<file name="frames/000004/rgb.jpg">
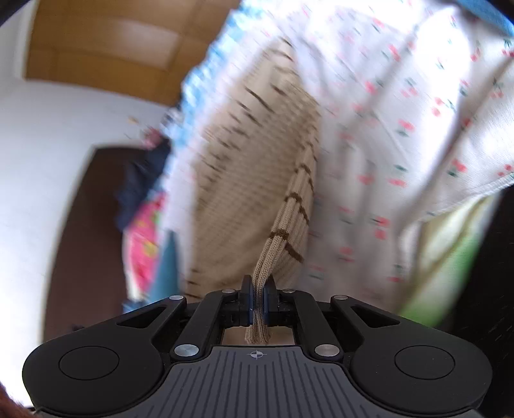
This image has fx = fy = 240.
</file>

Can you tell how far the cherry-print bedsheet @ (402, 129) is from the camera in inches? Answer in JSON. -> {"answer_in": 5.1}
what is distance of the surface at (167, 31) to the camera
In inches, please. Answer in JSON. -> {"answer_in": 62.7}
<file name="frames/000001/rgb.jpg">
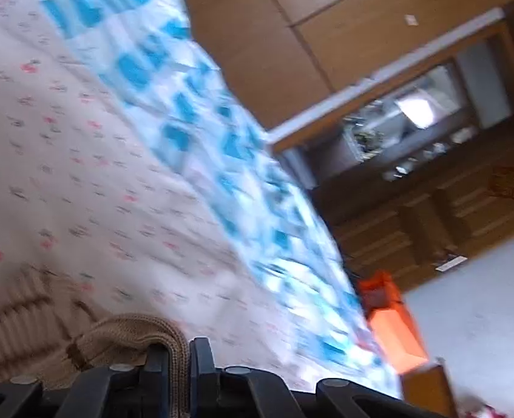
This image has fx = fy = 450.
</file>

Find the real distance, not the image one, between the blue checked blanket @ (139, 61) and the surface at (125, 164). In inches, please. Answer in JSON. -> {"answer_in": 9.3}
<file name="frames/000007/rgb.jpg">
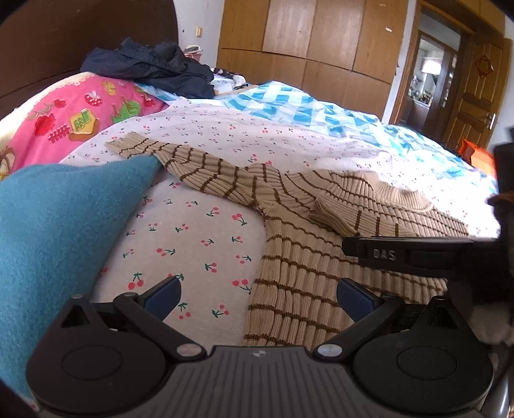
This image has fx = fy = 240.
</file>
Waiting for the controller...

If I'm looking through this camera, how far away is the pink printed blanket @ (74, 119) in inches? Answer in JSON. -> {"answer_in": 13.0}
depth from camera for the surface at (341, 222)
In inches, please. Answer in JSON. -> {"answer_in": 10.3}
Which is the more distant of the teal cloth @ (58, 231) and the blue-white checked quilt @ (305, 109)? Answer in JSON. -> {"answer": "blue-white checked quilt"}
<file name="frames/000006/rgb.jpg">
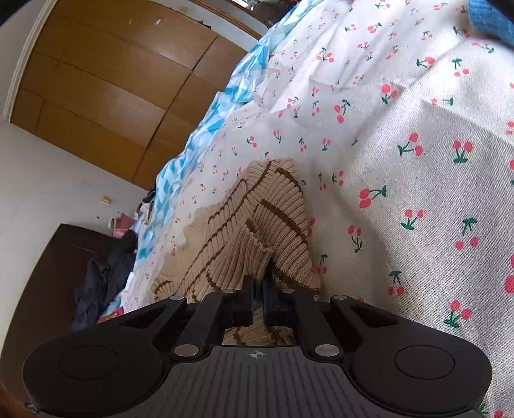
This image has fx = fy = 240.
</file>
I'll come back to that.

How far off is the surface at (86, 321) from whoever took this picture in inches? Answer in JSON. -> {"answer_in": 26.8}
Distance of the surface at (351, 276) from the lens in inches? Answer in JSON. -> {"answer_in": 4.9}
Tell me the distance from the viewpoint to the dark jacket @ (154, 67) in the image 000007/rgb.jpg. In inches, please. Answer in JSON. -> {"answer_in": 21.2}
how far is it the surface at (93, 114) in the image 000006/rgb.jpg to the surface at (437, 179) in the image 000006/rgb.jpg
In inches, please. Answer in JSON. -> {"answer_in": 98.6}
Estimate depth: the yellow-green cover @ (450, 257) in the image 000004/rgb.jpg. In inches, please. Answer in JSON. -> {"answer_in": 3.8}
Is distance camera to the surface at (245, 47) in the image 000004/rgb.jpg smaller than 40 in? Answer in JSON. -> {"answer": true}
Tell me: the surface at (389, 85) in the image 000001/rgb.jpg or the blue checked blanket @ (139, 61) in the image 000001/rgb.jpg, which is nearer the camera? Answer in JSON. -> {"answer": "blue checked blanket @ (139, 61) in the image 000001/rgb.jpg"}
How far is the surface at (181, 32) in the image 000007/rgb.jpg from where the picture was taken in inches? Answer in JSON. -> {"answer_in": 47.6}
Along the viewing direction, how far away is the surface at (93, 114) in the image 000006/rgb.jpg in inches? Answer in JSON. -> {"answer_in": 67.3}
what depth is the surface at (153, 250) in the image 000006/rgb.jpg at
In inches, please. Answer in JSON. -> {"answer_in": 24.1}
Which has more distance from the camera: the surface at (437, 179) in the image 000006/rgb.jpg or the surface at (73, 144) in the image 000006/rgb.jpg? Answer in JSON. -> {"answer": "surface at (73, 144) in the image 000006/rgb.jpg"}
